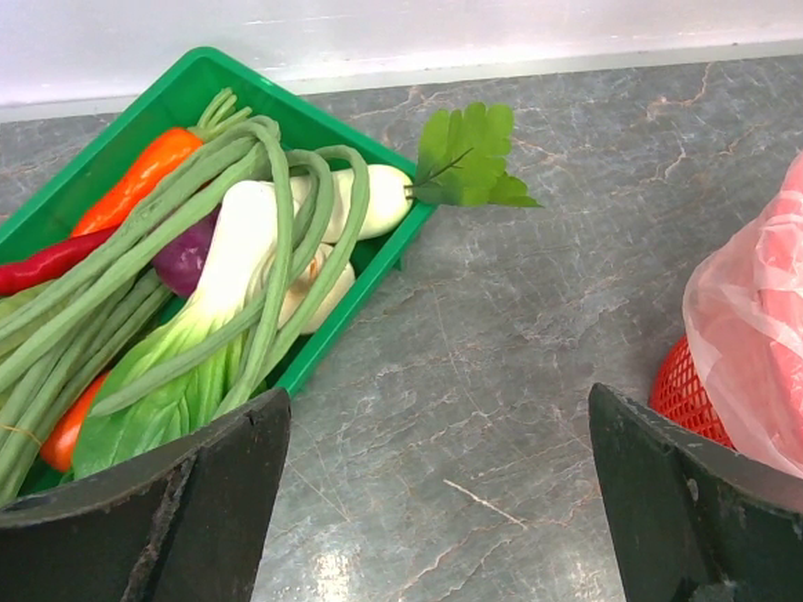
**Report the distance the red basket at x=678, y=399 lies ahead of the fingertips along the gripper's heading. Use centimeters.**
11.6 cm from the fingertips.

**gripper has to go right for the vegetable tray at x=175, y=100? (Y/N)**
N

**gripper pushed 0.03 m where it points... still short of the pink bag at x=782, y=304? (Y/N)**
Y

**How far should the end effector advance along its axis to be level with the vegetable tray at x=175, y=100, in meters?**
The vegetable tray at x=175, y=100: 0.348 m.

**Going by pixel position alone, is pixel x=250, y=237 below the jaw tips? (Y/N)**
N.

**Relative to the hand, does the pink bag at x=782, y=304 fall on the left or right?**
From what I can see, right.

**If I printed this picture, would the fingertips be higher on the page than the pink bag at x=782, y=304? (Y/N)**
N.

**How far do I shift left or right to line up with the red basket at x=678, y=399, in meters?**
About 0.158 m right, I think.

